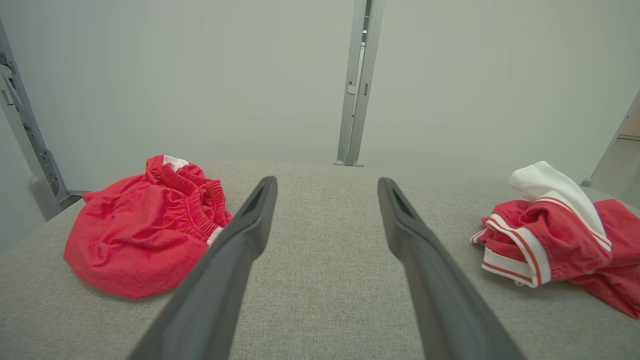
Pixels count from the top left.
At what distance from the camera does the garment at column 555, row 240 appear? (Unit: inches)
8.6 inches
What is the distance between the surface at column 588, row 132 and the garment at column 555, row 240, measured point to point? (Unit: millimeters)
986 millimeters
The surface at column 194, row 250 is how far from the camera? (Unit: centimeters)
23.0 centimeters
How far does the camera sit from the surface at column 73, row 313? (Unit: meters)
0.205 meters
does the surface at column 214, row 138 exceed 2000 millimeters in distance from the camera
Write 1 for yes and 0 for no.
0
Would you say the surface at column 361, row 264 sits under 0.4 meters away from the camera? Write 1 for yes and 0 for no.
1
